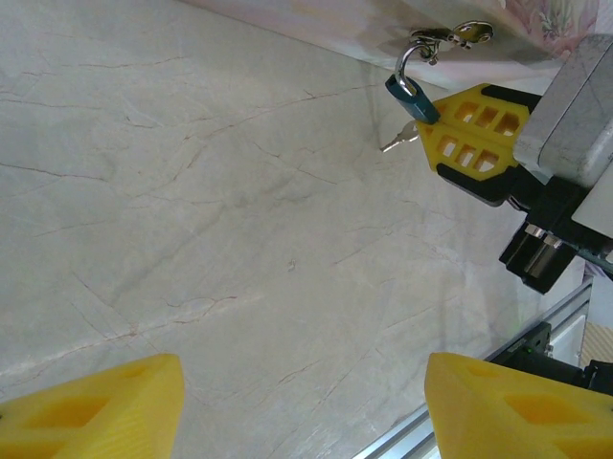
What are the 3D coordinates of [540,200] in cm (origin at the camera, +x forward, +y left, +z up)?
(11.8, -7.6, 1.0)

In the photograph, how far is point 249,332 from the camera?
20.3 cm

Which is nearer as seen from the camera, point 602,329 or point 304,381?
point 304,381

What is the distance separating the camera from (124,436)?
0.211ft

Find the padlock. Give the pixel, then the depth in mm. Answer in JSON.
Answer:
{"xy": [412, 96], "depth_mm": 184}

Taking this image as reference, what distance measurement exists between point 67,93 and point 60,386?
0.357ft

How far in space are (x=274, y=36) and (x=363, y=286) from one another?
6.38 inches

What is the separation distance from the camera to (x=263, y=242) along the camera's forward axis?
7.85 inches

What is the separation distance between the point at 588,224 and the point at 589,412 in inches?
2.60

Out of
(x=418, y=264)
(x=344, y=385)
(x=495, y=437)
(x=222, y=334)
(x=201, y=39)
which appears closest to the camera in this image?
(x=495, y=437)

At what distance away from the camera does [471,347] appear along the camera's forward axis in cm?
38.1

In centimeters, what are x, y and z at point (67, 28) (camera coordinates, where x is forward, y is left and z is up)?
(13.1, 8.3, 7.2)

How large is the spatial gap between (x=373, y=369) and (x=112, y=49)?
0.254 m

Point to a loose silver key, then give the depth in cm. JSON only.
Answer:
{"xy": [397, 142], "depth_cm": 25.4}

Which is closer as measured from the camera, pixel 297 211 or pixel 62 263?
pixel 62 263

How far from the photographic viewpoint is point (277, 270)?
0.681 ft

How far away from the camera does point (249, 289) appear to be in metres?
0.198

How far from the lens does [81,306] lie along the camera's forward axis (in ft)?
0.487

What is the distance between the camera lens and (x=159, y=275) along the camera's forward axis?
16.6 cm
